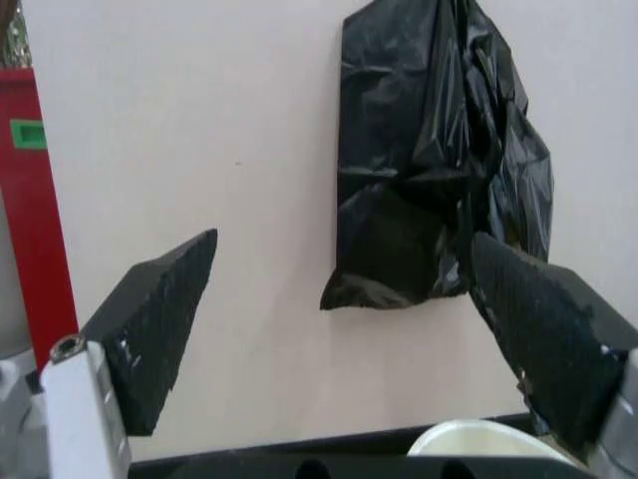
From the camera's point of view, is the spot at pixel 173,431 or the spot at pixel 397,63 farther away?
the spot at pixel 173,431

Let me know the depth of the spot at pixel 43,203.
63.4 cm

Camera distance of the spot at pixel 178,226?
53.0 cm

